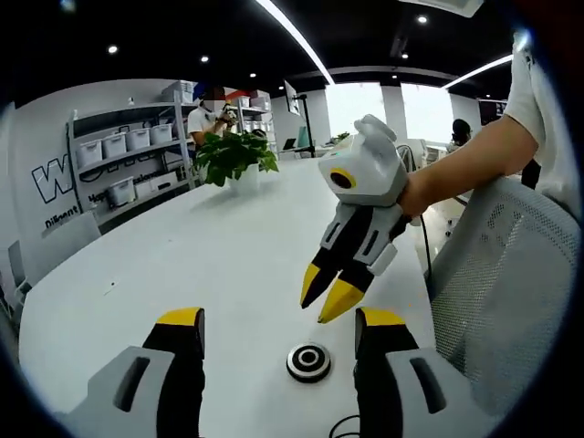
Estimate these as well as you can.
### Compare the depth of pixel column 137, row 179 and pixel column 232, row 349; which is closer to the camera?
pixel column 232, row 349

### depth from camera for pixel column 434, row 141
Report lengths in m. Leave out the unit.
4.05

### What distance separates pixel column 280, row 138 from the camera? Report lengths in m. Leave out the unit.
5.65

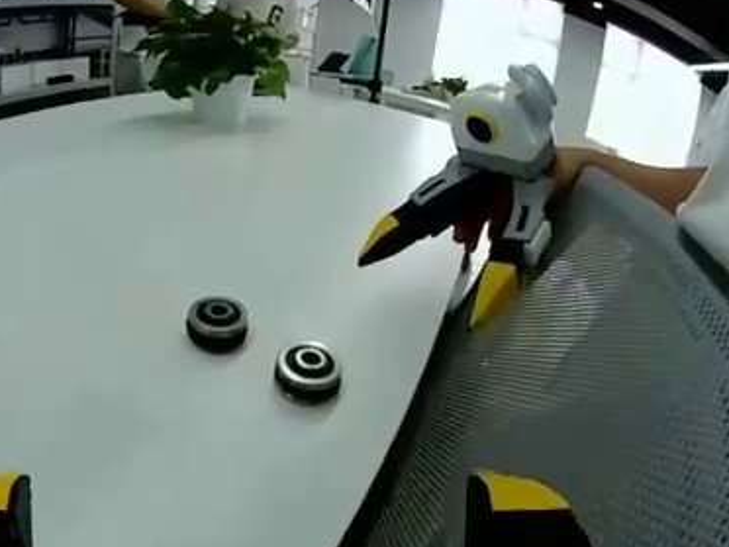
### Compare the depth of pixel column 251, row 442 and pixel column 173, row 6; which is closer to the camera?
pixel column 251, row 442

### depth from camera for pixel column 212, row 49
Report lengths in m. Leave out the unit.
0.76

### What distance separates pixel column 22, row 71 from the camera? Report lengths in m. Leave out the unit.
1.63

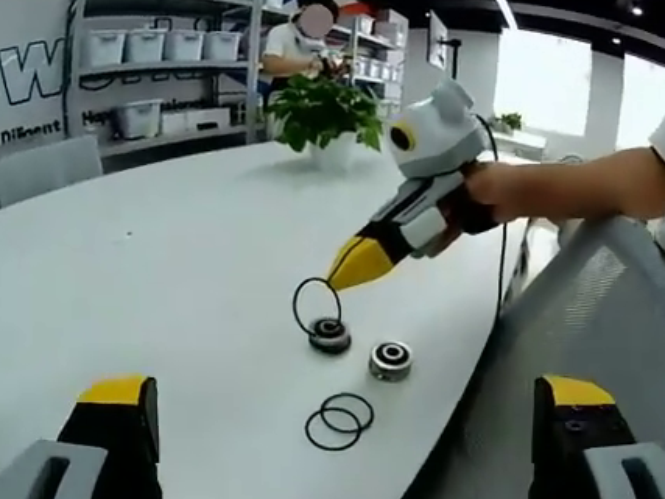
### Compare the depth of pixel column 558, row 303 and pixel column 466, row 451; which is closer to the camera?
pixel column 466, row 451

### depth from camera for pixel column 257, row 226
Report lengths in m. Leave out the unit.
0.60

### What distance separates pixel column 463, row 60 from the camera? Report lengths in m. Leave out the unit.
4.93

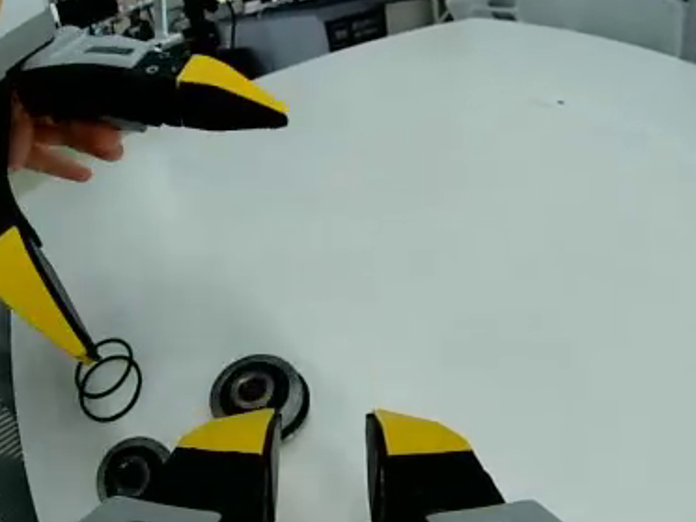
### Compare the depth of pixel column 84, row 60 and pixel column 594, row 30; which is closer to the camera?
pixel column 84, row 60

### depth from camera for pixel column 53, row 38
Report lengths in m. Leave out the unit.
0.12

### What distance separates pixel column 111, row 340 from the camera? Report lengths in m. Leave out the unit.
0.21

